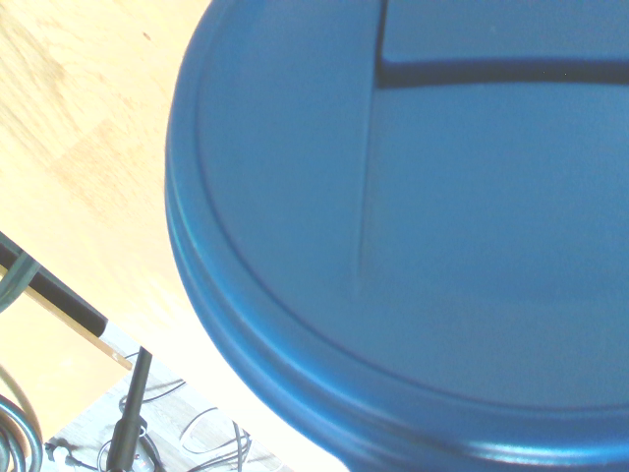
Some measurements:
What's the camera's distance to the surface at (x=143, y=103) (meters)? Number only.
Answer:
0.351
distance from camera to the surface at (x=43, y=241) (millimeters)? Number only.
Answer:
390
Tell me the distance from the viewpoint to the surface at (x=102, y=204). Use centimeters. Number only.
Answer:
38.1
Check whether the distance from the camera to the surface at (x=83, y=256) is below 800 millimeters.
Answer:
Yes.
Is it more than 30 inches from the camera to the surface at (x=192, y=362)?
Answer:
No.
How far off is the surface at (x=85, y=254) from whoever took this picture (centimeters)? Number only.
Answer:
39.8
